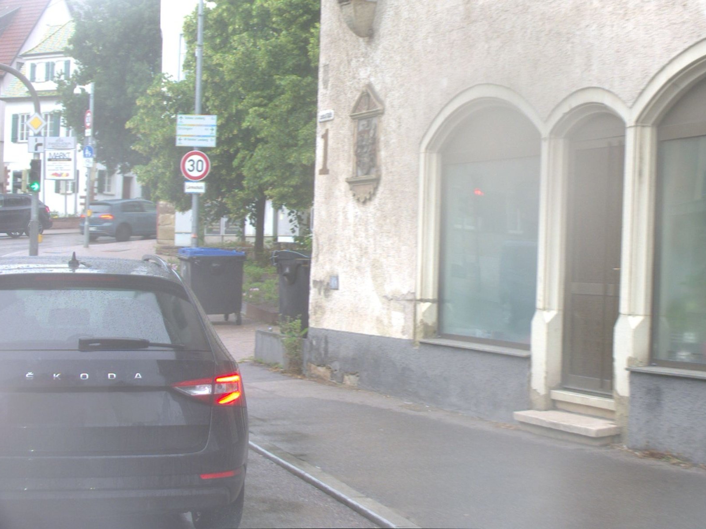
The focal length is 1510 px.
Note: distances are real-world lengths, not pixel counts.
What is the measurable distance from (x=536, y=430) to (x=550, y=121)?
2.51 metres

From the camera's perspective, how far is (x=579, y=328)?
1221 centimetres

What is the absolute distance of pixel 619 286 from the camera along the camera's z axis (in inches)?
454

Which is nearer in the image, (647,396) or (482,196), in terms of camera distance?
(647,396)

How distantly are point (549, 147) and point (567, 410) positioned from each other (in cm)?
227

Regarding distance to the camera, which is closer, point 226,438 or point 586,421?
point 226,438

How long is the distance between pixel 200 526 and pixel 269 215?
30.2 m

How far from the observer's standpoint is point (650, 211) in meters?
11.0

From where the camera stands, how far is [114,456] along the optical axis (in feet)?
21.8

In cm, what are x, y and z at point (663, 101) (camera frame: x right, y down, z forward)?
(223, -117, 1089)

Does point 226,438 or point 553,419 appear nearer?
point 226,438

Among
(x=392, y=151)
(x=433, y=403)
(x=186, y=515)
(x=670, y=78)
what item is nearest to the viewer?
(x=186, y=515)

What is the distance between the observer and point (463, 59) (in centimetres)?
1391

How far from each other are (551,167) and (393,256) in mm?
3289

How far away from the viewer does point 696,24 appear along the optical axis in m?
10.5

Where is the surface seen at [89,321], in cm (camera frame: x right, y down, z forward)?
(-116, 25, 665)

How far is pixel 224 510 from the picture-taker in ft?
22.3

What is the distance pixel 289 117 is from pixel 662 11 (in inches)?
640

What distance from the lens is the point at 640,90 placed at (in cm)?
1108

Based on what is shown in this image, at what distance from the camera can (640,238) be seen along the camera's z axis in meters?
11.1

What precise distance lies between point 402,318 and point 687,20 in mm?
5297

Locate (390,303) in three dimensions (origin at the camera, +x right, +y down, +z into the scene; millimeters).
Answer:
(382, 394, 15288)

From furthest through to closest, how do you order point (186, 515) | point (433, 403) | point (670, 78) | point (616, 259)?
1. point (433, 403)
2. point (616, 259)
3. point (670, 78)
4. point (186, 515)
